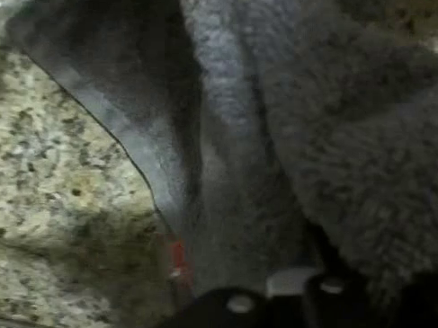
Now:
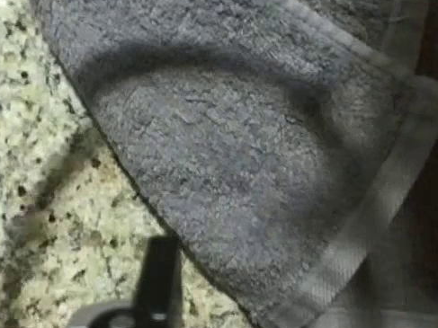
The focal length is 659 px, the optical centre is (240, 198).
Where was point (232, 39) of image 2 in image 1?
out of view
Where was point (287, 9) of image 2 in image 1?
out of view
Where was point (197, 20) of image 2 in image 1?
out of view
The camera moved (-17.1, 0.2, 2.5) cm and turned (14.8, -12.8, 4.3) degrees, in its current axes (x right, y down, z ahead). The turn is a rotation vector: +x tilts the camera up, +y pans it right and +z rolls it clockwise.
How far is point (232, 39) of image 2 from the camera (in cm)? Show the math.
Match in image 1: out of view, so can't triangulate
Estimated depth ≈ 29.1 cm
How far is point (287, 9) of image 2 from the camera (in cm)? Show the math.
Match in image 1: out of view, so can't triangulate
Estimated depth ≈ 28.8 cm
